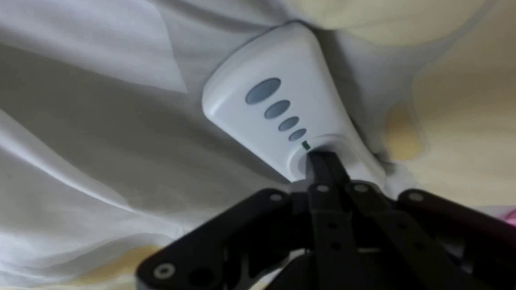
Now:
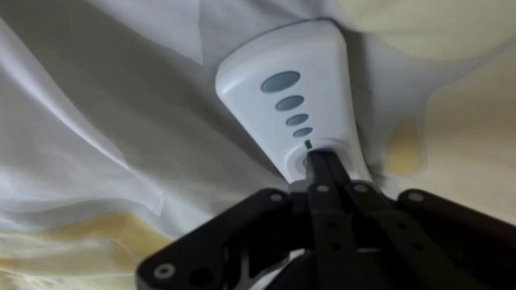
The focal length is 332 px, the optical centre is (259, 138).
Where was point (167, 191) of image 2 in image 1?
[177, 221]
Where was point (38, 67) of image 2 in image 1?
[27, 134]
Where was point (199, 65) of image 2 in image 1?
[184, 95]
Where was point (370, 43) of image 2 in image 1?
[341, 38]
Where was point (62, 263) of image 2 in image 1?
out of view
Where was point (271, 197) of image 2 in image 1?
on the gripper
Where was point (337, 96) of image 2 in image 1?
[318, 99]
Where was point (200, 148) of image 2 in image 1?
[201, 173]
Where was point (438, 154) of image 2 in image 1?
[441, 131]
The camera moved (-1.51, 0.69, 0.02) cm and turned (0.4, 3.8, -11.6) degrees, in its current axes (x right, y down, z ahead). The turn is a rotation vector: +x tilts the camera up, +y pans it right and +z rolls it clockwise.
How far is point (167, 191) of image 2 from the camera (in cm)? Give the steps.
Same point in image 1: (177, 221)
Lens distortion: small
Corrected for the turn = (177, 221) rotated by (-0.4, -3.8, 11.6) degrees = (137, 204)
Shift in x = 137 − 167 = -30 px
Pixels from centre = 137 − 259 = -122 px
Depth = (focal length × move right − pixels from centre × move ahead) / shift = (332 × (-1.51) − (-122) × 0.02) / (-30) = (-501.32 − (-2.44)) / (-30) = -498.88 / (-30) = 16.6 cm
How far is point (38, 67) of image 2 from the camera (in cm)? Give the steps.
Same point in image 1: (27, 134)
Lens distortion: small
Corrected for the turn = (27, 134) rotated by (-0.4, -3.8, 11.6) degrees = (-1, 85)
Shift in x = -1 − 38 = -39 px
Pixels from centre = -1 − 259 = -260 px
Depth = (focal length × move right − pixels from centre × move ahead) / shift = (332 × (-1.51) − (-260) × 0.02) / (-39) = (-501.32 − (-5.2)) / (-39) = -496.12 / (-39) = 12.7 cm
